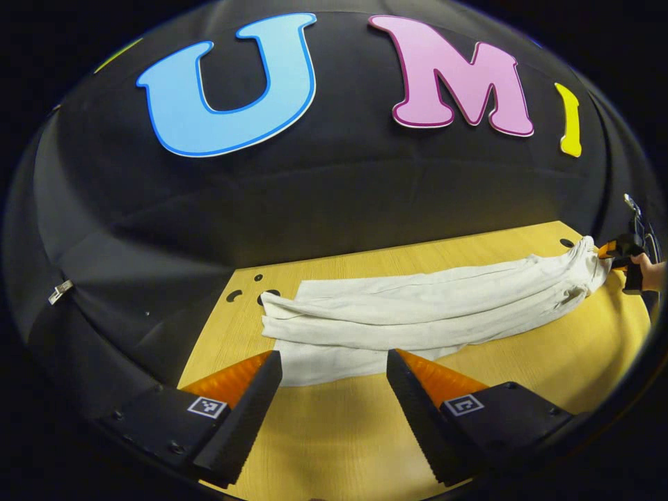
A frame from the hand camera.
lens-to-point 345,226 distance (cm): 47.3
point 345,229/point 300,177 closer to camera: point 300,177
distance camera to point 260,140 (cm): 30.0
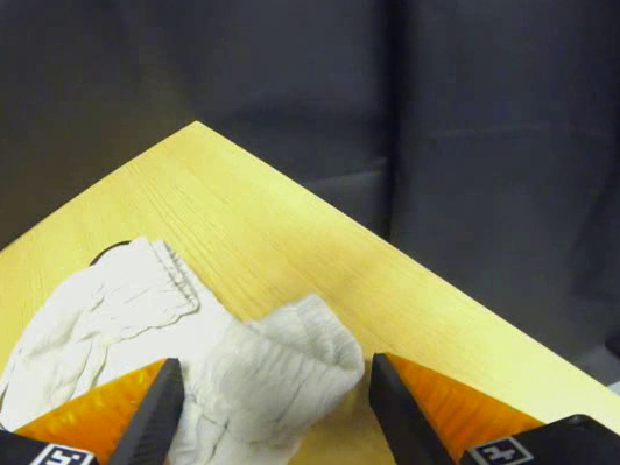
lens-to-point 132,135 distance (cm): 31.7
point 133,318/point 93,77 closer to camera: point 133,318
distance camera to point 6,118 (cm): 21.2
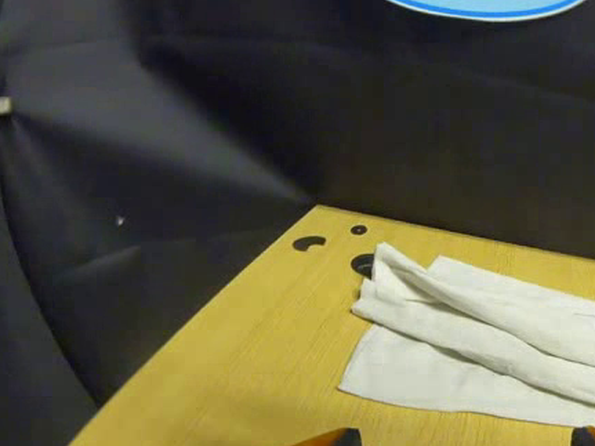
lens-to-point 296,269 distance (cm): 54.3
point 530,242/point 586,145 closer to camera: point 586,145
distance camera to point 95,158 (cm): 62.8
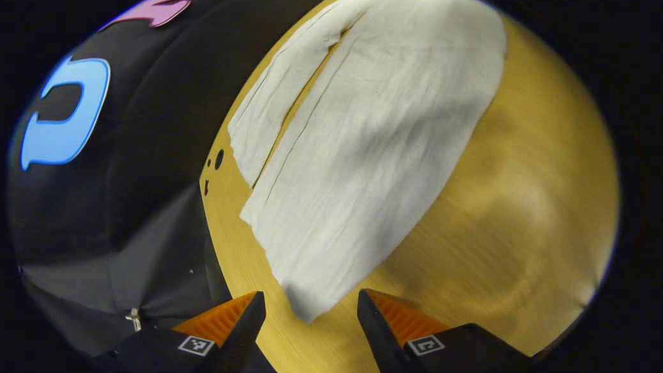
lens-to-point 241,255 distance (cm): 25.3
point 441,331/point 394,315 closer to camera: point 441,331
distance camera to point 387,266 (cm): 12.6
